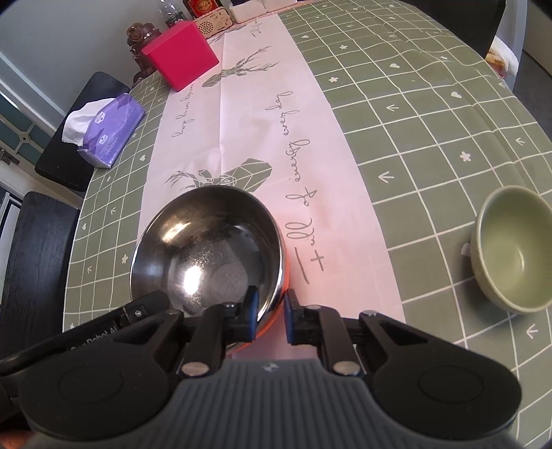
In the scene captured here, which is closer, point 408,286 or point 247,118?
point 408,286

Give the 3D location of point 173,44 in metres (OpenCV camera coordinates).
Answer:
(-0.196, -0.378, 0.389)

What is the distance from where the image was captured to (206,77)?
457 millimetres

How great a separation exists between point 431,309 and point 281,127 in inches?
10.52

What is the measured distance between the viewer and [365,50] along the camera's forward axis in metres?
0.331

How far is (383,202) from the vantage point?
0.227 metres

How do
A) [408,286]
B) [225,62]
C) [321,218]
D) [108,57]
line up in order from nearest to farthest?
[408,286] → [321,218] → [225,62] → [108,57]

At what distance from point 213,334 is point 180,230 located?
0.137m

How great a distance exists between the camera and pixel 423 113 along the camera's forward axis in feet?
0.813

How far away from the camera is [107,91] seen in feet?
1.909

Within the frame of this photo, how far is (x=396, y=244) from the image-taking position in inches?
8.23

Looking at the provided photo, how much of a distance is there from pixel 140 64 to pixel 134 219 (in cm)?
59.5

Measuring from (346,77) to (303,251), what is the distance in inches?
10.46

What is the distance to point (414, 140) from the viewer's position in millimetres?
239

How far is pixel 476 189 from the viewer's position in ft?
0.638

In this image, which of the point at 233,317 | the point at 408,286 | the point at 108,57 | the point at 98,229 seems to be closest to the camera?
the point at 233,317

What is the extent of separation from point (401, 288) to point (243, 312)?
0.151m

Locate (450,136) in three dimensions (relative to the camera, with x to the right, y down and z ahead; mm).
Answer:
(201, -108, 225)

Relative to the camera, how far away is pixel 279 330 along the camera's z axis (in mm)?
214

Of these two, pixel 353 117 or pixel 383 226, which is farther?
pixel 353 117

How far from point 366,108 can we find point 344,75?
0.290ft

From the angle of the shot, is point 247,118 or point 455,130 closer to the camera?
point 455,130

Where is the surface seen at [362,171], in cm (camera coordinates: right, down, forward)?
(9.3, -6.3, 24.8)
